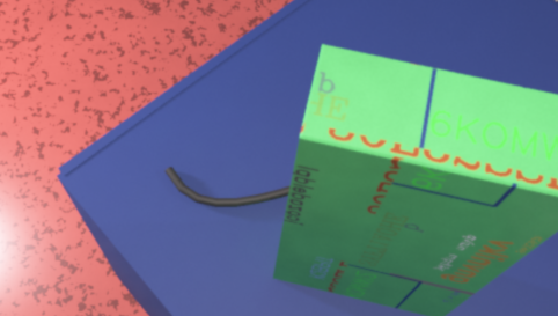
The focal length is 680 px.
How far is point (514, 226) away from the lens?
244 millimetres

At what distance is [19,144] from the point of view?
651 millimetres

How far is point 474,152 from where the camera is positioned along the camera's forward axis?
0.726 ft

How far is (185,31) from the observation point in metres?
0.717

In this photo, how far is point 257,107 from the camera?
42.1 cm

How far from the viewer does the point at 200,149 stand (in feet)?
1.332

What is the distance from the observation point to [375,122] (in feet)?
0.734

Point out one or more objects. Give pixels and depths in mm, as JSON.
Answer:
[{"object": "box", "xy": [427, 181], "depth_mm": 228}]
